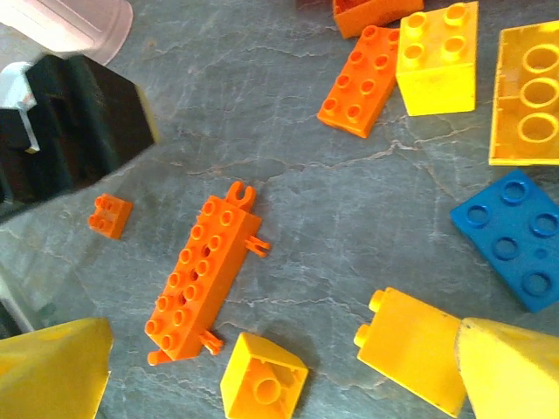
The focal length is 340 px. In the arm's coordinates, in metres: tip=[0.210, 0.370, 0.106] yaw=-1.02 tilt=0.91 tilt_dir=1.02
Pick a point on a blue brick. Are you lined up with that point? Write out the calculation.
Blue brick: pixel (509, 220)
Spot straight below the gripper: (355, 331)
Gap right in the picture ≈ 0.063 m
Gap up in the picture ≈ 0.041 m
Picture right, in the arm's axes = (cos(yaw), sin(yaw)) = (cos(-1.02), sin(-1.02)) = (0.523, -0.852)
Picture up, in the arm's axes = (-sin(yaw), cos(yaw)) = (0.852, 0.523)
Move = gap right × picture right + gap up × picture up = 0.063 × (0.523, -0.852) + 0.041 × (0.852, 0.523) = (0.068, -0.032) m
Target = tip + move = (0.210, 0.370) + (0.068, -0.032) = (0.278, 0.338) m
Distance to move = √(0.068² + (-0.032)²) = 0.075 m
Lined up (within 0.02 m)? 0.075 ≥ 0.02, so no
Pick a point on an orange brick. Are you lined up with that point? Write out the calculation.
Orange brick: pixel (354, 104)
Spot straight below the gripper: (355, 331)
Gap right in the picture ≈ 0.003 m
Gap up in the picture ≈ 0.118 m
Picture right, in the arm's axes = (cos(yaw), sin(yaw)) = (cos(-1.02), sin(-1.02)) = (0.523, -0.852)
Picture up, in the arm's axes = (-sin(yaw), cos(yaw)) = (0.852, 0.523)
Move = gap right × picture right + gap up × picture up = 0.003 × (0.523, -0.852) + 0.118 × (0.852, 0.523) = (0.102, 0.059) m
Target = tip + move = (0.210, 0.370) + (0.102, 0.059) = (0.312, 0.429) m
Distance to move = √(0.102² + 0.059²) = 0.118 m
Lined up (within 0.02 m)? 0.118 ≥ 0.02, so no
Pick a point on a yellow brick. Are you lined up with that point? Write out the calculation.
Yellow brick: pixel (435, 72)
Spot straight below the gripper: (355, 331)
Gap right in the picture ≈ 0.046 m
Gap up in the picture ≈ 0.106 m
Picture right, in the arm's axes = (cos(yaw), sin(yaw)) = (cos(-1.02), sin(-1.02)) = (0.523, -0.852)
Picture up, in the arm's axes = (-sin(yaw), cos(yaw)) = (0.852, 0.523)
Move = gap right × picture right + gap up × picture up = 0.046 × (0.523, -0.852) + 0.106 × (0.852, 0.523) = (0.114, 0.016) m
Target = tip + move = (0.210, 0.370) + (0.114, 0.016) = (0.324, 0.386) m
Distance to move = √(0.114² + 0.016²) = 0.115 m
Lined up (within 0.02 m)? 0.115 ≥ 0.02, so no
